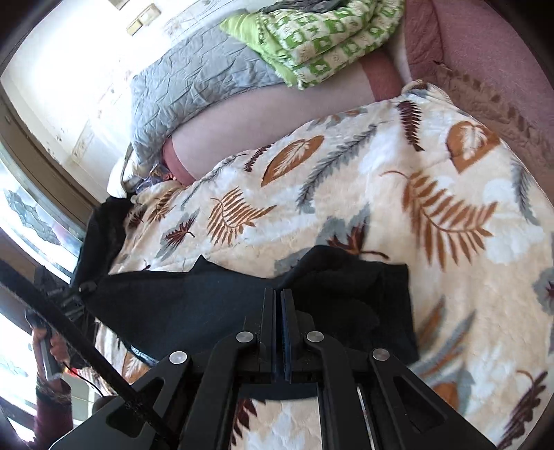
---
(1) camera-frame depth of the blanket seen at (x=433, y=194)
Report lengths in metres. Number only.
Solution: 0.220
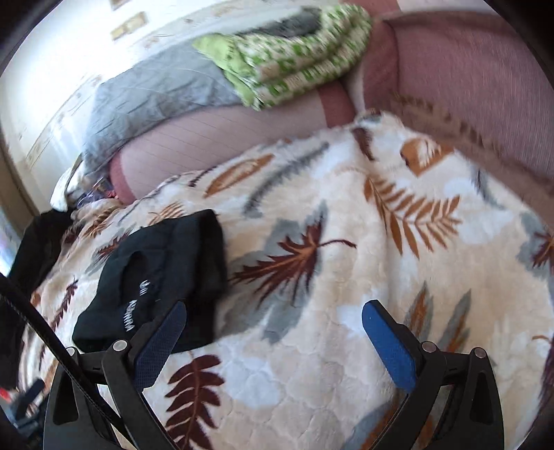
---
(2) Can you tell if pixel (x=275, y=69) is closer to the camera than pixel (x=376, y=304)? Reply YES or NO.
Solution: NO
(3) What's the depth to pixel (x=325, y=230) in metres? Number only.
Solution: 0.212
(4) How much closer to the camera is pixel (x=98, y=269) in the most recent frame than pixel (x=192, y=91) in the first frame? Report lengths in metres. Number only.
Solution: 0.141
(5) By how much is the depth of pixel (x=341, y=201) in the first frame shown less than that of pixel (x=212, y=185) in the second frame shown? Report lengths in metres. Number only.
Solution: 0.110
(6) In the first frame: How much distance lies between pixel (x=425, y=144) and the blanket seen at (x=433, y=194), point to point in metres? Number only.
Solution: 0.118
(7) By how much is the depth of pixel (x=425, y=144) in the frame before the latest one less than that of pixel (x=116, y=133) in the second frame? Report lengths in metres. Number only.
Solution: 0.186
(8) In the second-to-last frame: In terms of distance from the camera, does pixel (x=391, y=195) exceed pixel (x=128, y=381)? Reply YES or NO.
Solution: NO
